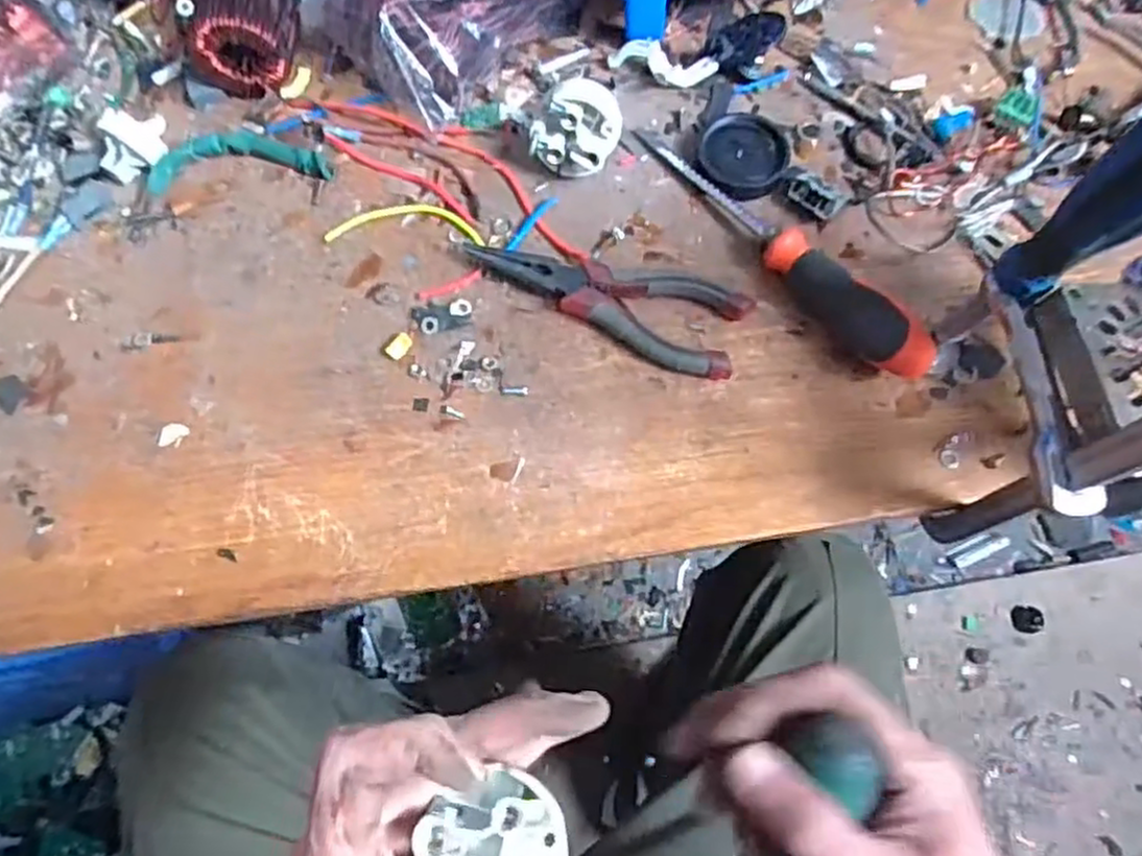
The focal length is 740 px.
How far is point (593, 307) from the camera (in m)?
0.393
